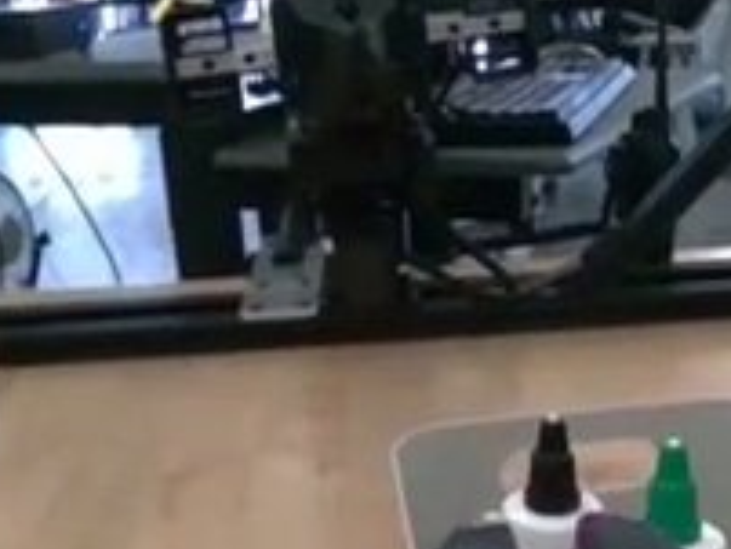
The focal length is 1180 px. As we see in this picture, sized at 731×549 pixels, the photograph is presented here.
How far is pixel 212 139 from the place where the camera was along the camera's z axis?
116.9 cm

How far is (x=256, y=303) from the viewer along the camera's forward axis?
781mm

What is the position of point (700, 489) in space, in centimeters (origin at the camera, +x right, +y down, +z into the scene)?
(11.6, 7.4, 39.7)

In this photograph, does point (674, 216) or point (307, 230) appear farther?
point (307, 230)

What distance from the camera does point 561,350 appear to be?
725 mm

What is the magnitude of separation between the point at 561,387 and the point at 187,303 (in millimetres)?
273

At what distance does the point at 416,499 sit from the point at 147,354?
415 mm

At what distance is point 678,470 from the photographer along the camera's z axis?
0.949 feet

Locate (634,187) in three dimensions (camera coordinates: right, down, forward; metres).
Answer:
(0.194, -0.062, 0.844)

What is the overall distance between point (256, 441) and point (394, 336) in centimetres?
16.8

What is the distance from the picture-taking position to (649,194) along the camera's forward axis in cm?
75.3

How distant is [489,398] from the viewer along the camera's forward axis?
65.7 cm

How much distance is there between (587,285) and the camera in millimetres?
784

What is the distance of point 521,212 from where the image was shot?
1.02 m

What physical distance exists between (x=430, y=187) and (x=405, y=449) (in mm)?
386

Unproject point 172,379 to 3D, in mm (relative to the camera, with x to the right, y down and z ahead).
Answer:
(-116, 65, 722)

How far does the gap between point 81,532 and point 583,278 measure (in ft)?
1.27

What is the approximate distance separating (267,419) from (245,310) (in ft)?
0.46

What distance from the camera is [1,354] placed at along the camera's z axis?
76.7cm
